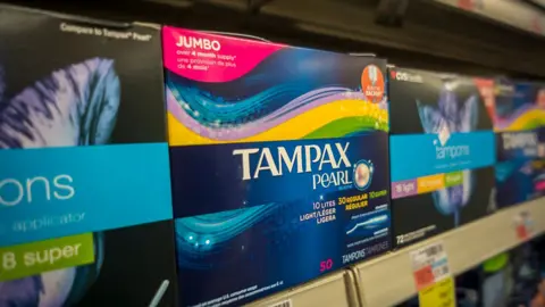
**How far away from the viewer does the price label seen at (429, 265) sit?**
It's about 79.0 cm away.

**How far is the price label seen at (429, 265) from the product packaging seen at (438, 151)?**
I get 12.4 cm.

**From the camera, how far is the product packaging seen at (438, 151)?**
Close to 80.8 cm.

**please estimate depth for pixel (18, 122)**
Somewhere near 52.0 cm.

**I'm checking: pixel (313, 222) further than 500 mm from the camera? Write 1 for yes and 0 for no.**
1

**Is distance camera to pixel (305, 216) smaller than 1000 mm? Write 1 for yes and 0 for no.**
1

